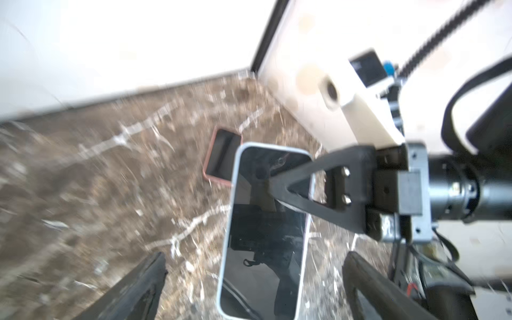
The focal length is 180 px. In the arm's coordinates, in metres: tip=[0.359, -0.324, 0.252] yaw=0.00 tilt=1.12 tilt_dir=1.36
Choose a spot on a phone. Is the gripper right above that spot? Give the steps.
Phone: pixel (267, 230)
Where the gripper would land: (189, 285)
Offset right in the image ≈ 0.037 m
Offset up in the image ≈ 0.032 m
Image right, in the arm's axes = (cos(yaw), sin(yaw)) = (cos(0.00), sin(0.00)) = (1.000, 0.000)
Image up, in the arm's axes = (-sin(yaw), cos(yaw)) = (0.000, 1.000)
Move = offset right × image right + offset up × image up = 0.037 × (1.000, 0.000) + 0.032 × (0.000, 1.000) = (0.037, 0.032) m
Goal = tip + move = (0.359, -0.324) + (0.037, 0.032) = (0.396, -0.292) m
Length of the move = √(0.037² + 0.032²) = 0.049 m
Lined up (within 0.02 m)? 0.049 ≥ 0.02, so no
